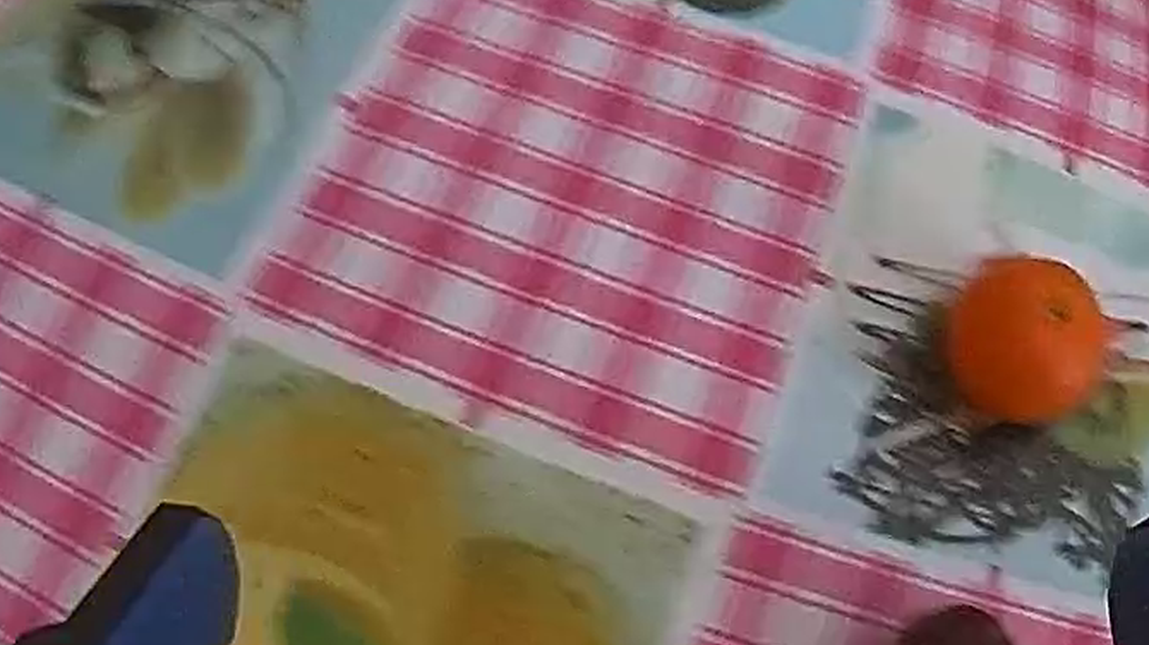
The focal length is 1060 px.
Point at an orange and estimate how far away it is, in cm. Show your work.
Pixel: (1022, 331)
Opposite edges: (971, 407), (1080, 277)
Apparent size = sqrt((1080 - 971)^2 + (407 - 277)^2) = 170 px
True size: about 3.9 cm
Distance = focal length * true size / apparent size = 1060 * 3.9 / 170 = 24.3 cm
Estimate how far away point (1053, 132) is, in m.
0.285
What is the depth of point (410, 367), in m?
0.229
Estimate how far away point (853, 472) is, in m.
0.231
